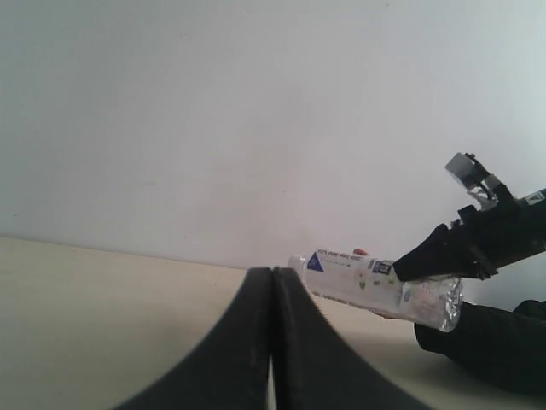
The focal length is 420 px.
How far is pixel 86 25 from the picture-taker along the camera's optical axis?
1.873 ft

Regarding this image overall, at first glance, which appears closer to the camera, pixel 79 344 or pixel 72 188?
pixel 79 344

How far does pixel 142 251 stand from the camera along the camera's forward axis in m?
0.705

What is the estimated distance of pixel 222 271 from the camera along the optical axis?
2.465 ft

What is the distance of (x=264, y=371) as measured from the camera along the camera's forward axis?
7.1 centimetres

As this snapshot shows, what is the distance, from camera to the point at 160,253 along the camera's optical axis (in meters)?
0.719

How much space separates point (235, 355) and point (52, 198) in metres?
0.638

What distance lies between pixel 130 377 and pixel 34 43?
1.423 feet

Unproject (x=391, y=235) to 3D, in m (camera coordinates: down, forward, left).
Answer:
(0.107, 0.909, -0.258)

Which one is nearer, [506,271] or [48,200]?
[48,200]

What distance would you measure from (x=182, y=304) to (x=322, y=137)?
0.375m

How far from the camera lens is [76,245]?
2.166 feet

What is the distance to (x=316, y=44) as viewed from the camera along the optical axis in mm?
707

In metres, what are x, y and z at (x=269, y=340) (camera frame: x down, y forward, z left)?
(0.035, 0.095, 0.001)

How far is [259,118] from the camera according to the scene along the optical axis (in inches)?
27.84

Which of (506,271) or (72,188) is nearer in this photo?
(72,188)

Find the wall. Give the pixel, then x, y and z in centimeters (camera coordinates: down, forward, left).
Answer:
(257, 128), at (-9.7, 71.2, 2.4)

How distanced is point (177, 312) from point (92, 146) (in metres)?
0.270
